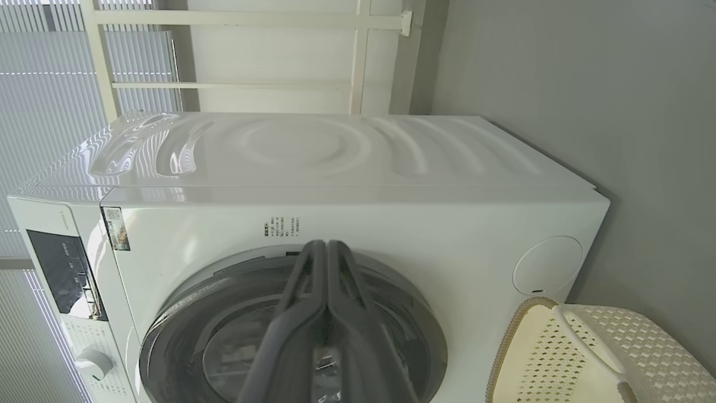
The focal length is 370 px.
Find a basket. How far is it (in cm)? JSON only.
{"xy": [604, 397], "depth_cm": 52.6}
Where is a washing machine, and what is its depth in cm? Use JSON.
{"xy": [172, 216], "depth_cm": 45.6}
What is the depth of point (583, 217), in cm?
49.0
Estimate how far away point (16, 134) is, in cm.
121.4
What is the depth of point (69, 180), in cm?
49.2
